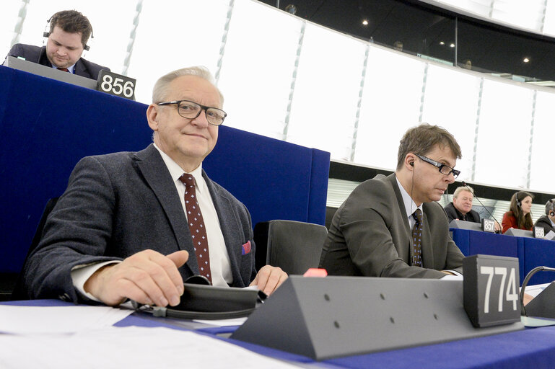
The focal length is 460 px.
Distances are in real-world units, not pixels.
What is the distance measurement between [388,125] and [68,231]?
24.5 ft

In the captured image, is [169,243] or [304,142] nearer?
[169,243]

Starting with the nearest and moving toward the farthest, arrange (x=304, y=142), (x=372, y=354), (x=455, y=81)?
(x=372, y=354) < (x=304, y=142) < (x=455, y=81)

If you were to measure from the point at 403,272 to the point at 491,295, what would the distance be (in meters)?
0.84

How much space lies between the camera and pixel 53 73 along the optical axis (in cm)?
186

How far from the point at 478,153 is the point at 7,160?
8570 millimetres

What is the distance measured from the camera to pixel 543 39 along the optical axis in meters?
9.38

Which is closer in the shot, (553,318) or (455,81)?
(553,318)

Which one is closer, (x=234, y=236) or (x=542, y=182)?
(x=234, y=236)

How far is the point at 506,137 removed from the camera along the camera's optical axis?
8.91 m

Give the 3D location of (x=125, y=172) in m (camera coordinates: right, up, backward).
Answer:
(-0.40, 0.03, -1.21)

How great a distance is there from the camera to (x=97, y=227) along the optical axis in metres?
1.03

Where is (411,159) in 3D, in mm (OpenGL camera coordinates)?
(617, 115, -2123)

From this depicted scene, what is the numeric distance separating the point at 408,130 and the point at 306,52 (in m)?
5.23

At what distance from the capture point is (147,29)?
5.61 m

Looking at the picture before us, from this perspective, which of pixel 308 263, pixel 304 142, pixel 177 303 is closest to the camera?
pixel 177 303

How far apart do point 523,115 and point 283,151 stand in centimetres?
835

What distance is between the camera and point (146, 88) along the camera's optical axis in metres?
5.59

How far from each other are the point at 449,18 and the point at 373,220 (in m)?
8.37

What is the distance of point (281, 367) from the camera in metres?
0.39

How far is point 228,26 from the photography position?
20.8ft

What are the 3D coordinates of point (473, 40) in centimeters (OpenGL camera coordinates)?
(383, 282, -901)

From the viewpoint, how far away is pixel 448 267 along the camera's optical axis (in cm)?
210
